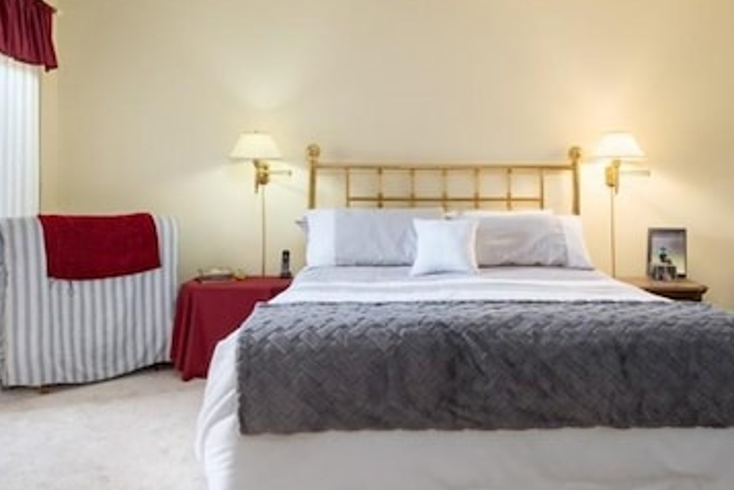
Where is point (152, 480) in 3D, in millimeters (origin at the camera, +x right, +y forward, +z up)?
(-794, 2457, -868)

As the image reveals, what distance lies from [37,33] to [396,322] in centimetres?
310

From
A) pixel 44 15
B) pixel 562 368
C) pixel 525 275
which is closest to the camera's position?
pixel 562 368

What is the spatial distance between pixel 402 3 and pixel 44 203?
2.68 metres

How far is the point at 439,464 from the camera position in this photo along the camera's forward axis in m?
1.95

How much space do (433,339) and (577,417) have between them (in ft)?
1.56

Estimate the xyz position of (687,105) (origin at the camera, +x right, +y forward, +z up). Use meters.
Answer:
(2.14, 4.08, 0.93)

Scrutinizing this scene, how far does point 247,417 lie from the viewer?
1919mm

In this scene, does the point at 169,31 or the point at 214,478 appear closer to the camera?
the point at 214,478

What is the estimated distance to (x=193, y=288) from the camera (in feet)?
12.3

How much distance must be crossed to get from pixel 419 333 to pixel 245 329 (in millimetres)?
558

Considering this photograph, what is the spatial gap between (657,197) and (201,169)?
10.0 ft

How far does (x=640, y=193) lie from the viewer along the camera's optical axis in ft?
13.7

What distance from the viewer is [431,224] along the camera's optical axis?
138 inches

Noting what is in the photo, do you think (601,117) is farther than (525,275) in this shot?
Yes

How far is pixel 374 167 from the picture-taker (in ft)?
13.6

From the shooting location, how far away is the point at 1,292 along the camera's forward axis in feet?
11.4

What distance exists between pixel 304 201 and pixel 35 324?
170cm

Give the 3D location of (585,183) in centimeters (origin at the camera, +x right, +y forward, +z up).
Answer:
(146, 416, 42)

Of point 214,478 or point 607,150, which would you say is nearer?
point 214,478

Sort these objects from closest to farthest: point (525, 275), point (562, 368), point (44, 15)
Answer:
point (562, 368), point (525, 275), point (44, 15)

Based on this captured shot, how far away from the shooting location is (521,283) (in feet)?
9.34

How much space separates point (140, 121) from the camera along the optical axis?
4204mm
